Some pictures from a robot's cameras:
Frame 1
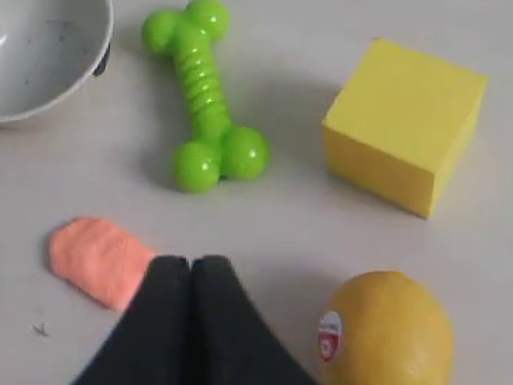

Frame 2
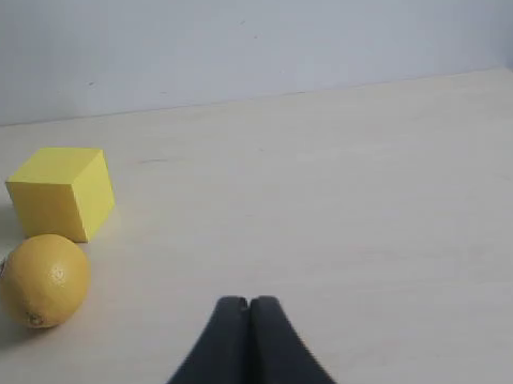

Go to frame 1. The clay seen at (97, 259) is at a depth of 0.396 meters.
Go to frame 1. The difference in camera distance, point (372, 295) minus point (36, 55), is -0.132 meters.
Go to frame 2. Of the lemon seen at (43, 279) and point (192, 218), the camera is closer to the lemon seen at (43, 279).
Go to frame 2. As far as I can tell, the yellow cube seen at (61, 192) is 0.420 meters from the camera.
